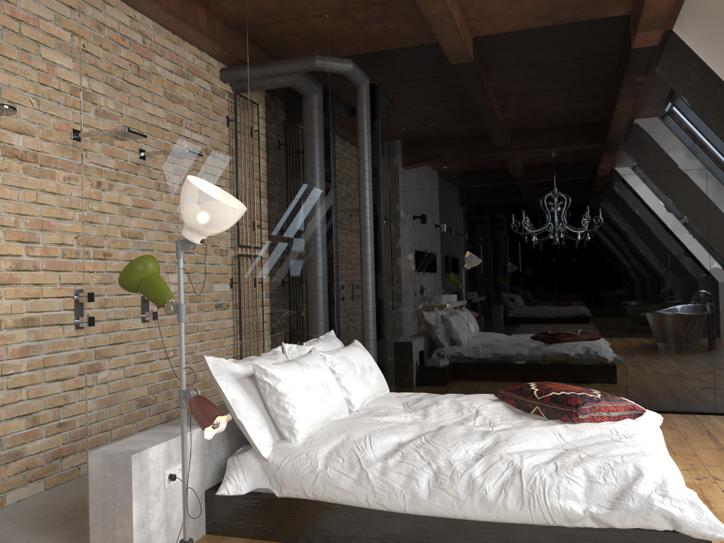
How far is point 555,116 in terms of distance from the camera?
551 cm

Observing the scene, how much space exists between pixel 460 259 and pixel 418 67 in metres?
1.85

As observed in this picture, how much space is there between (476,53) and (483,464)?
13.9ft

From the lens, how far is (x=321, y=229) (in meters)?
4.93

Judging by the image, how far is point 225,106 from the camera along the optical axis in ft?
11.8

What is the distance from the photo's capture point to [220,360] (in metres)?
3.02

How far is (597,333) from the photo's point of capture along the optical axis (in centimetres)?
538

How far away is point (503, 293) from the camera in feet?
18.5

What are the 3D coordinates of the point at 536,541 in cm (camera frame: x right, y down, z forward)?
(68, 105, 243)

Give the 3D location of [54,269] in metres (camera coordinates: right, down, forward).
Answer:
(-1.82, -0.01, 3.71)

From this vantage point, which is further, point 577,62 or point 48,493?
point 577,62

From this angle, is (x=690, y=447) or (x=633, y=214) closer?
(x=690, y=447)

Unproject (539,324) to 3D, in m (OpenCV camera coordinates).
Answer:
(1.56, 0.46, 5.53)

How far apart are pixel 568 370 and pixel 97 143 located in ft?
14.1

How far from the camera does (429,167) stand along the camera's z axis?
19.2 feet

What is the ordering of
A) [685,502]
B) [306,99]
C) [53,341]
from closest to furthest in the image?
1. [685,502]
2. [53,341]
3. [306,99]

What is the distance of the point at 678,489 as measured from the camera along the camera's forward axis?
2322mm

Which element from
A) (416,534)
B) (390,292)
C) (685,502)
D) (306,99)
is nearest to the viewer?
(685,502)

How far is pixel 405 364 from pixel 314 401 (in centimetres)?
290

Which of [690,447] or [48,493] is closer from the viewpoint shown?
[48,493]

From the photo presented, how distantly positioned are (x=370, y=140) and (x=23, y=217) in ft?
10.4

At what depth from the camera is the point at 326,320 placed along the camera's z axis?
4969 mm

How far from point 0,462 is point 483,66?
4.81 m
